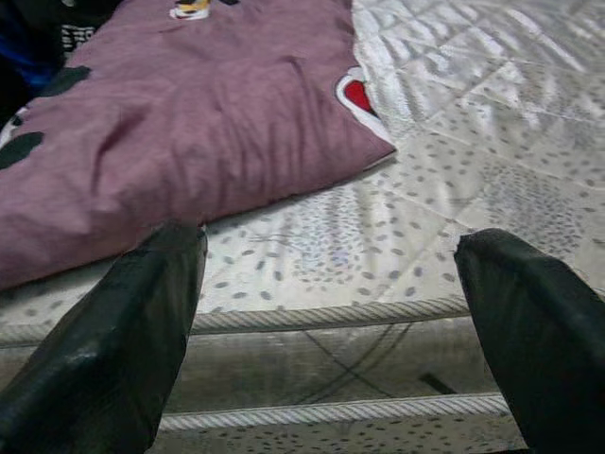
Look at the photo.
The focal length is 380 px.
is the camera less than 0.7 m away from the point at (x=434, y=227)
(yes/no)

yes

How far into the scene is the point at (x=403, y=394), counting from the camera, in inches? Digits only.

10

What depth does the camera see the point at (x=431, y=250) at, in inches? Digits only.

11

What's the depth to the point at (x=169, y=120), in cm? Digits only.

30

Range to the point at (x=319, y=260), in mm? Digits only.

275

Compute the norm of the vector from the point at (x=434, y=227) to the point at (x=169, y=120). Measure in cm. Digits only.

22

